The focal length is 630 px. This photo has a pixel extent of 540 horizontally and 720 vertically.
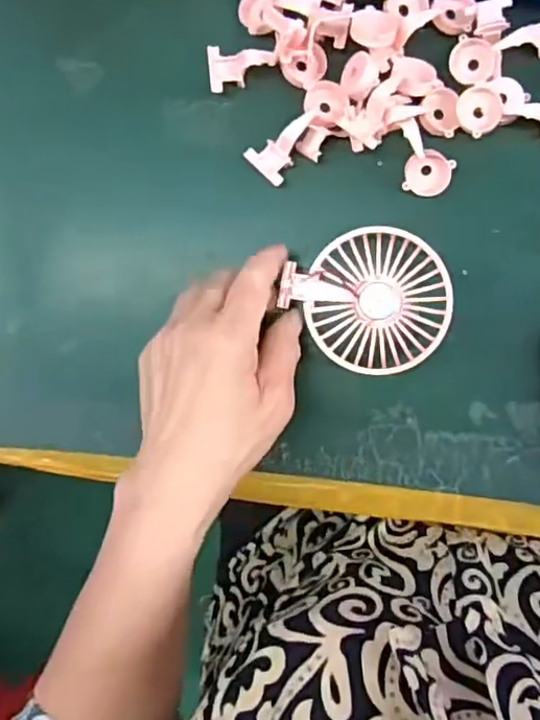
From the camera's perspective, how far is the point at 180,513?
12.98 inches

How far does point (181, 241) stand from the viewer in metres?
0.444

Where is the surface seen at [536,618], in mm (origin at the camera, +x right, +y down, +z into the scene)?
(140, 132, 320)

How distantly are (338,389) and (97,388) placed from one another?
167mm

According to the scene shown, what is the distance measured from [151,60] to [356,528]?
13.47 inches

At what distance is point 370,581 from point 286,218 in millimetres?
233

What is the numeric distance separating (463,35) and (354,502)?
310 mm

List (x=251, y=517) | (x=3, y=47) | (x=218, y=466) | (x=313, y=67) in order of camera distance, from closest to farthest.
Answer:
(x=218, y=466) < (x=313, y=67) < (x=3, y=47) < (x=251, y=517)

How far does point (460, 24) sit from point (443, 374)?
0.226 m

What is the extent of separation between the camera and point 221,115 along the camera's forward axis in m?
0.417

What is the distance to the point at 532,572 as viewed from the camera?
352 mm

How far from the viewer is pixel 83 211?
1.484ft

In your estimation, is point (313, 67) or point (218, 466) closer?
point (218, 466)

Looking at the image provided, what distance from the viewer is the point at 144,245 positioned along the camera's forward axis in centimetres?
44.9

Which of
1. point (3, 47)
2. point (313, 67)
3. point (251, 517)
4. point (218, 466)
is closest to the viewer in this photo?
point (218, 466)

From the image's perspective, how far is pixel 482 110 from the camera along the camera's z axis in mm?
366

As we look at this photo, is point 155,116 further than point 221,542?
No

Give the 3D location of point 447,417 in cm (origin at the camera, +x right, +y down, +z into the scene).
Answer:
(11.9, 3.6, 40.3)

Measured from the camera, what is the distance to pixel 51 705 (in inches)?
14.35

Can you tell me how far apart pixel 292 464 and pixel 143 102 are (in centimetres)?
26.4

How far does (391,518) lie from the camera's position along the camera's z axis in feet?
1.362

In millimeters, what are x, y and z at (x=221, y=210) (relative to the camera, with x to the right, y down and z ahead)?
(-29, -105, 431)
